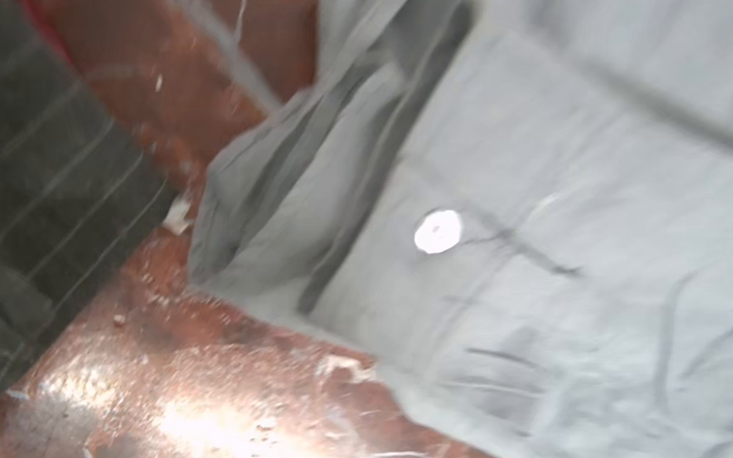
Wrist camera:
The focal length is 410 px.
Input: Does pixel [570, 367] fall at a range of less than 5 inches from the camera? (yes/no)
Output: no
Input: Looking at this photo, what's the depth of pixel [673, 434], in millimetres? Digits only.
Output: 219
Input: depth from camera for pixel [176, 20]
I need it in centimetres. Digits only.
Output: 13.5
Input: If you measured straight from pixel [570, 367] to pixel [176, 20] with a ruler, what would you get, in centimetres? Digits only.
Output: 19.7
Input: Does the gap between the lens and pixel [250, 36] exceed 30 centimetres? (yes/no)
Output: no
